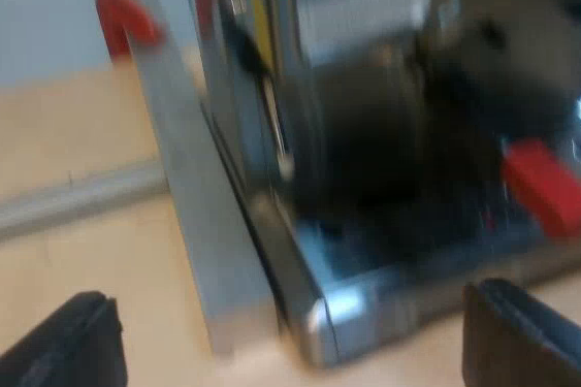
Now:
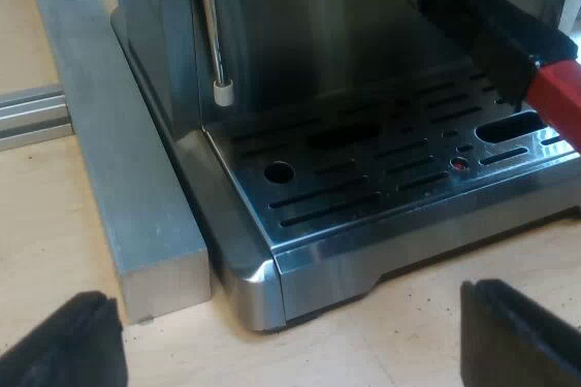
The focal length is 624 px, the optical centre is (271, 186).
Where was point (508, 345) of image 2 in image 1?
on the gripper
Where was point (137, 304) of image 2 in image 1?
[220, 344]
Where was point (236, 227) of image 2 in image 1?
[297, 277]
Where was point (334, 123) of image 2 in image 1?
[382, 186]
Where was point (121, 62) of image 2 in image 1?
[208, 139]
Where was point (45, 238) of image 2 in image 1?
[150, 286]
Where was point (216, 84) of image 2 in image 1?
[280, 159]
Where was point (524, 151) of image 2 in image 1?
hidden
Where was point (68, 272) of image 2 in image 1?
[167, 313]
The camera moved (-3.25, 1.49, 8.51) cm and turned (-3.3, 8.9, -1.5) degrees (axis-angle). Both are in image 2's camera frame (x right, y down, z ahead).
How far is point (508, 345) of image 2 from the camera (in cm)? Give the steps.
Match in image 1: it moves with the camera, so can't triangulate
Depth ~ 9.8 cm
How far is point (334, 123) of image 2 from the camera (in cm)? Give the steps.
Match in image 1: (382, 186)
Lens distortion: small
Corrected for the turn = (382, 186) rotated by (3.3, -8.9, 1.5) degrees = (284, 152)
Disparity in x = 284 - 334 = -50 px
Pixels from centre = 284 - 271 = 13 px
Depth = (focal length * move right - pixels from centre * move ahead) / disparity = (624 * (-3.25) - 13 * 8.51) / (-50) = (-2028 - 110.63) / (-50) = -2138.63 / (-50) = 42.8 cm
